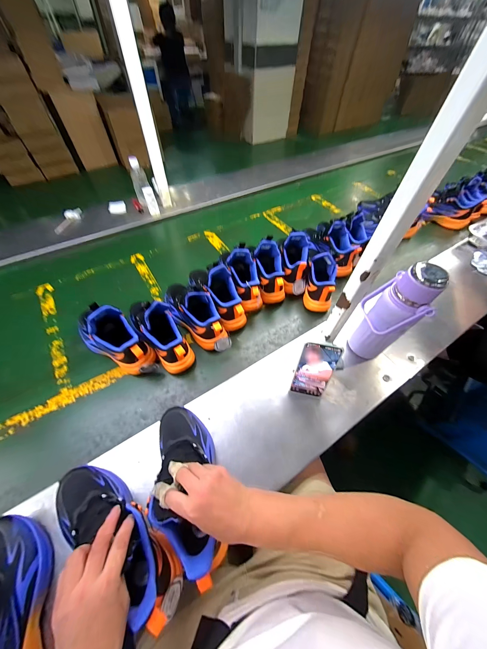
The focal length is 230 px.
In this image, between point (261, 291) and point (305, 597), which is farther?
point (261, 291)

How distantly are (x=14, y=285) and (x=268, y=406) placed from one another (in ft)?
2.970

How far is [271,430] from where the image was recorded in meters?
0.497

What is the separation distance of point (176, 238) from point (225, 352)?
0.725m

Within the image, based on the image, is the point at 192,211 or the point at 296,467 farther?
the point at 192,211

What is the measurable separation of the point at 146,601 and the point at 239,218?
1103mm

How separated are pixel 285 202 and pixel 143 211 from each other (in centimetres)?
64.7

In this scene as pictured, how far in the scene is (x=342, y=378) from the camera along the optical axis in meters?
0.563

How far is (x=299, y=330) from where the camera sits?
67.0cm

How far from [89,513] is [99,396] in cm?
26.0

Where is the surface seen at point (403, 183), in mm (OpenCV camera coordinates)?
(161, -141, 230)

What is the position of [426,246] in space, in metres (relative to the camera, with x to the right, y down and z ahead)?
(0.755, -0.321, 0.949)

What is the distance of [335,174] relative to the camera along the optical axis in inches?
49.44

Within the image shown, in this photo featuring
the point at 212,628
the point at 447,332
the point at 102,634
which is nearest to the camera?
the point at 102,634

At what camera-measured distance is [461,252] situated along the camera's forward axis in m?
0.899

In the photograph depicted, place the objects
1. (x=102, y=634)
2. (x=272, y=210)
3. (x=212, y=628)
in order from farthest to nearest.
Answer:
(x=272, y=210)
(x=212, y=628)
(x=102, y=634)

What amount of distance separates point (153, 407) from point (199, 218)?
32.92 inches

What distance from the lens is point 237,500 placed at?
28.7cm

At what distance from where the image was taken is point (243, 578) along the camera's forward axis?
0.393m

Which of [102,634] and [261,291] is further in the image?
[261,291]

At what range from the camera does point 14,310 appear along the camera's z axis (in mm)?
730

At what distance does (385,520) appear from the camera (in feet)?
0.816

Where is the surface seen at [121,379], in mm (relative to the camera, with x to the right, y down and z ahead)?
(-309, 140, 580)
